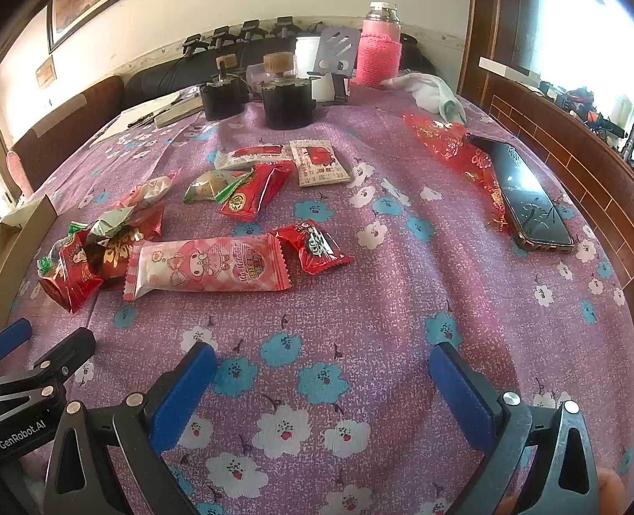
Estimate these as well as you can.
**Find the real distance, not the image one, between the spot at pixel (x=368, y=189) and the spot at pixel (x=364, y=432).
1) 149 millimeters
2) 72 millimeters**
1) 149 millimeters

**Find the real distance, not the image one, between the spot at pixel (x=398, y=79) and the spot at pixel (x=347, y=437).
1) 197 millimeters
2) 424 millimeters**
2) 424 millimeters

**Find the real distance, not the image one, between the spot at pixel (x=279, y=444) and the spot at pixel (x=489, y=100).
1) 885 millimeters
2) 1449 millimeters**
2) 1449 millimeters

**How far is the spot at pixel (x=279, y=444) from me, looking through this camera?
1) 803 millimeters
2) 180 millimeters
3) 85 millimeters
4) 381 millimeters**
3) 85 millimeters

